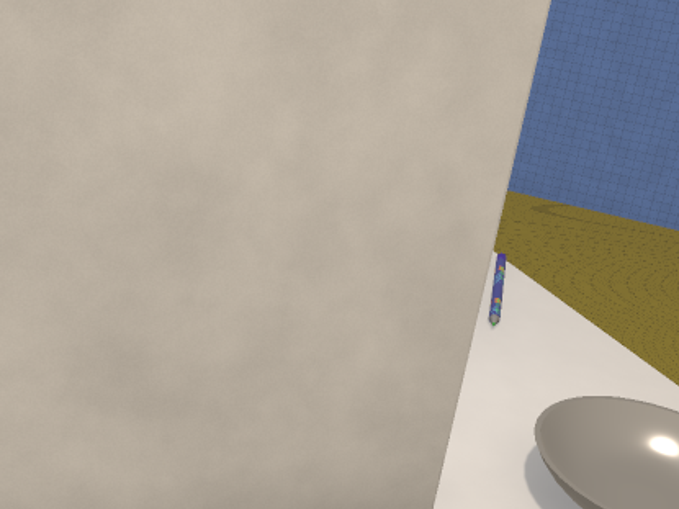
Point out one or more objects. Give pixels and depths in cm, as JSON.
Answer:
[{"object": "pen", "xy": [498, 290], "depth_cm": 70.2}, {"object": "bowl", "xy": [660, 473], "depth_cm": 51.4}]

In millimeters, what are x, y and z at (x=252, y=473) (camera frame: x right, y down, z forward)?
(-36, 90, 402)

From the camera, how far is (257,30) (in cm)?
32.7

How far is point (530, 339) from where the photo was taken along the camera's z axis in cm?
65.2

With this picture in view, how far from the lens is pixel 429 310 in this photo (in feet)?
1.309

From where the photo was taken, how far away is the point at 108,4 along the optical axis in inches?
12.10

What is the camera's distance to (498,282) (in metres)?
0.717

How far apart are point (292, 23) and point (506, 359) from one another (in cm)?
34.5

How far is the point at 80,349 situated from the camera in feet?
1.157

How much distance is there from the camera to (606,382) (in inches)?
24.07

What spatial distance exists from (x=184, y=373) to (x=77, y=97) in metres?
0.115

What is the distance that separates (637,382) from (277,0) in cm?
39.6

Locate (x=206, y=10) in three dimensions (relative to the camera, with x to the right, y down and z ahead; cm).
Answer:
(-4.4, -8.0, 31.9)

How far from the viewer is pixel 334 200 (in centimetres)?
36.4
